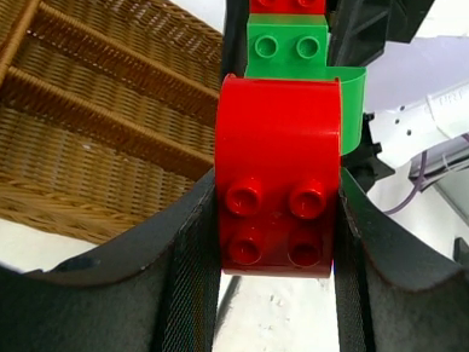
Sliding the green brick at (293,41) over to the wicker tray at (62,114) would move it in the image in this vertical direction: down.
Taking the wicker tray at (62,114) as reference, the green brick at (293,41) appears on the right side in the photo.
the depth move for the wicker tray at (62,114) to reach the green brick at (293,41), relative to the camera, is closer
